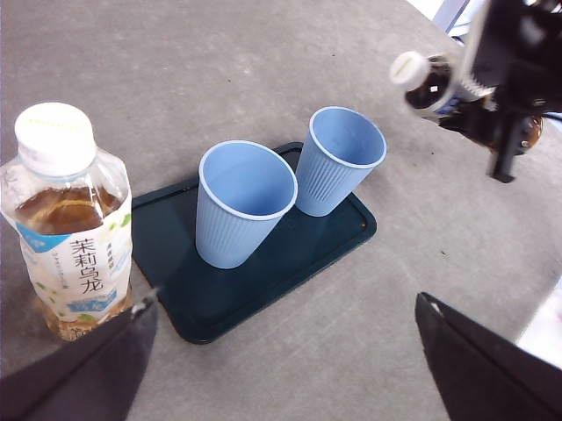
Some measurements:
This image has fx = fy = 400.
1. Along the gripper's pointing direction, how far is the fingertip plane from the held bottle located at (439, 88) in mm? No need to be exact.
292 mm
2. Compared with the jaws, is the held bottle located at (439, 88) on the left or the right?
right
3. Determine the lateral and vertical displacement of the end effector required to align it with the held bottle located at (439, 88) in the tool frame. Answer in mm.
right 143 mm, up 48 mm
